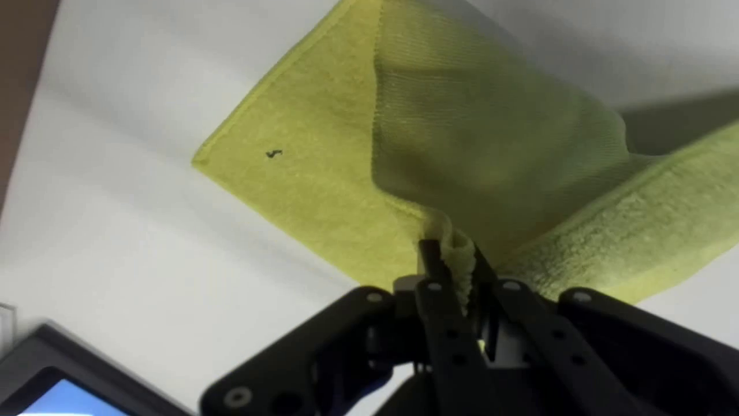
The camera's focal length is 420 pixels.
farther one between pixel (487,170) and pixel (94,390) = Pixel (94,390).
farther one between pixel (641,149) and pixel (471,329) = Pixel (641,149).
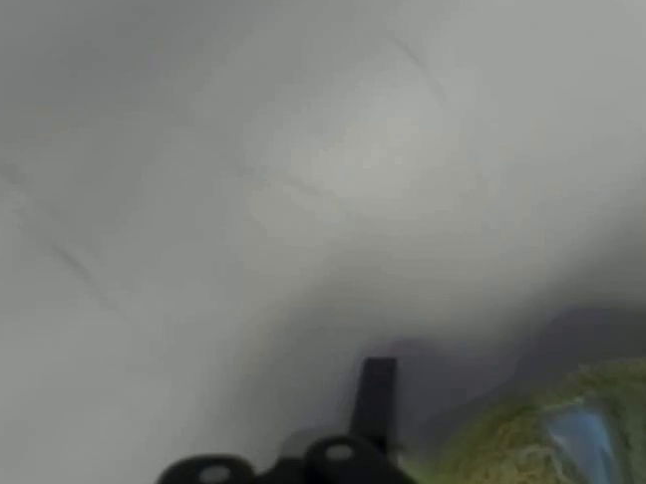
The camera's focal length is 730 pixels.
farther one between pixel (351,441) and pixel (171,200) = Pixel (171,200).
